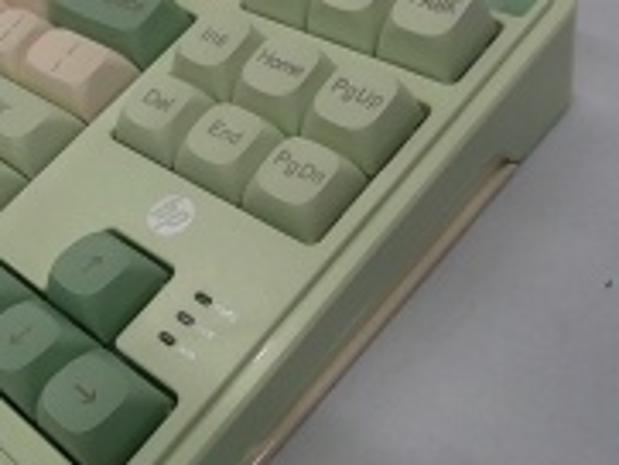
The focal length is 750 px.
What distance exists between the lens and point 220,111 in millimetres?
153

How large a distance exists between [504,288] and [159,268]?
0.232 ft

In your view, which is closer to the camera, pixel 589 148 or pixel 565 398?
pixel 565 398

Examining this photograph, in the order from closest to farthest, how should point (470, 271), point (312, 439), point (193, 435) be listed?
point (193, 435) < point (312, 439) < point (470, 271)

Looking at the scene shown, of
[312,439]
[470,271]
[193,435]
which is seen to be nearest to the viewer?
[193,435]

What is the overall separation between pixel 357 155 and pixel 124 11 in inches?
2.80

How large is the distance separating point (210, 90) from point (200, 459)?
0.080 metres

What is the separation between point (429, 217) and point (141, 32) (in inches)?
3.09

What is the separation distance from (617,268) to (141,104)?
104 millimetres

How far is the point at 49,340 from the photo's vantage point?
4.96 inches

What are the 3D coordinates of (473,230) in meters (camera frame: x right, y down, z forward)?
(0.035, 0.000, 0.168)

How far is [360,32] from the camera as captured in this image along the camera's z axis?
162mm

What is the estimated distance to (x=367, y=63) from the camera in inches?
6.27

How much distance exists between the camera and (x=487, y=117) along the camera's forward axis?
0.154 m

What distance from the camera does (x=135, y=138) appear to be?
0.158 m

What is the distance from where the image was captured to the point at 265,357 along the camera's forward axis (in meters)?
0.128

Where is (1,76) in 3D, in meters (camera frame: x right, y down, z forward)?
(-0.078, -0.039, 0.182)

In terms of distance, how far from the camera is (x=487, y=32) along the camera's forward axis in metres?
0.161

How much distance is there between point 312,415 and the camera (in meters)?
0.144

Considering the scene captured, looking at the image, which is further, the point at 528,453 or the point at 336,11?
the point at 336,11

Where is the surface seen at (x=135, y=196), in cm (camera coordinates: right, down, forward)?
(-3.6, -0.7, 15.1)

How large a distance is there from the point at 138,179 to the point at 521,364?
0.085 m
